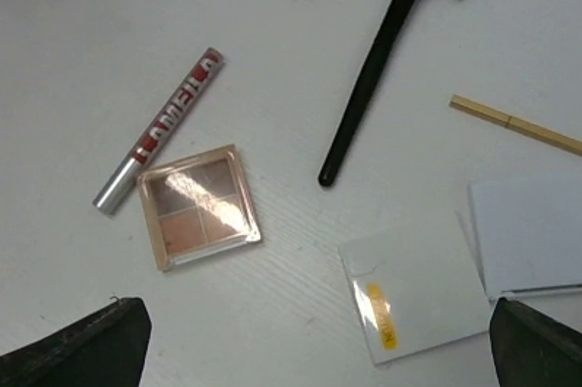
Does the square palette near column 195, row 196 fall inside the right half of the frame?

no

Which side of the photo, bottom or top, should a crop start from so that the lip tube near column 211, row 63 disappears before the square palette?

top

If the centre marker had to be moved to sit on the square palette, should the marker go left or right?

left

